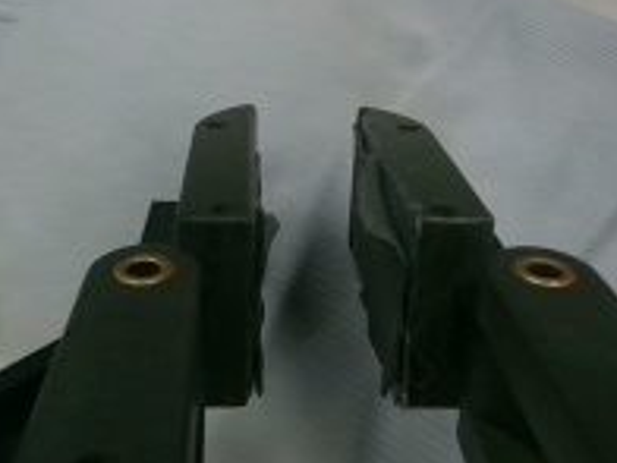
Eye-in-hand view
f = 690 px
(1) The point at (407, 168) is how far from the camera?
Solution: 94 millimeters.
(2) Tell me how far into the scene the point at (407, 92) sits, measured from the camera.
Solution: 175 millimeters.
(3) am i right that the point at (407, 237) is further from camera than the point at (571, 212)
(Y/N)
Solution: N.
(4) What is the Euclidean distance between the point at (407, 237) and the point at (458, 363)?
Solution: 17 millimeters.
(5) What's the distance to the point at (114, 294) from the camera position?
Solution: 71 millimeters.
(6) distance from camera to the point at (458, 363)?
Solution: 88 millimeters.
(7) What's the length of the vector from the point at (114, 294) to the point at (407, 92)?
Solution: 121 millimeters.
